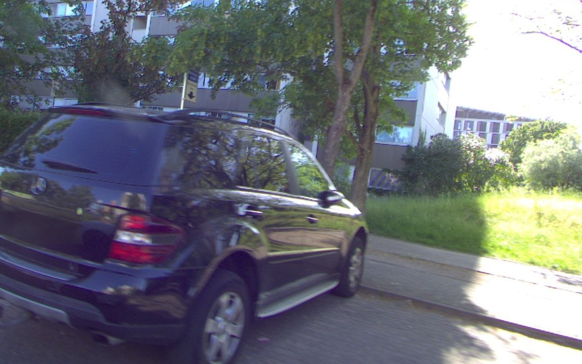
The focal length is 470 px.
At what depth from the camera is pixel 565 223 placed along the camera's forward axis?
14532 mm

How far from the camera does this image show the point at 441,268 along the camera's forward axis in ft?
28.1

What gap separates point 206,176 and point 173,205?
491 millimetres

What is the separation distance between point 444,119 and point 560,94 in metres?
31.2

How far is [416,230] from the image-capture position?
12.3 meters

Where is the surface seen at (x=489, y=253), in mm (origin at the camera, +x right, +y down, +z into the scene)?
(4333, 1505, 11182)

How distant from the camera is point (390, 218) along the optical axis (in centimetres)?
1300

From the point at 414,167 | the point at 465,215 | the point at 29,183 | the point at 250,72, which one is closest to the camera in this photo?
the point at 29,183

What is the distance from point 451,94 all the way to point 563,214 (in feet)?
105

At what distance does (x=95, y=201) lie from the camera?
100 inches

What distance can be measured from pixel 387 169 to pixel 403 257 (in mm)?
24327

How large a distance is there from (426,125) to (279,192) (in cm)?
3197

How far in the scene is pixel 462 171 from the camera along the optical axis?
32.3 m

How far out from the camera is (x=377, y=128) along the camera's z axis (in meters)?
15.9

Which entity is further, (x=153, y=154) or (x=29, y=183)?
(x=29, y=183)

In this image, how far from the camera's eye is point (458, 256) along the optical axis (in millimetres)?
10171

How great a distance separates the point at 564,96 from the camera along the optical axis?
13486mm

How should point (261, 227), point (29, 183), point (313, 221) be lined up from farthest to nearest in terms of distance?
point (313, 221) > point (261, 227) > point (29, 183)

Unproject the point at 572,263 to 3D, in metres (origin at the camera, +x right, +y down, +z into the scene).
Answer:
(5.88, 1.65, 10.93)

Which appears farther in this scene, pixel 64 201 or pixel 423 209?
pixel 423 209

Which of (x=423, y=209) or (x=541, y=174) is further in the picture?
(x=541, y=174)

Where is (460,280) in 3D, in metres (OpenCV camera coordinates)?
(2.48, 1.41, 7.50)

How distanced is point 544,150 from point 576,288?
5035 cm
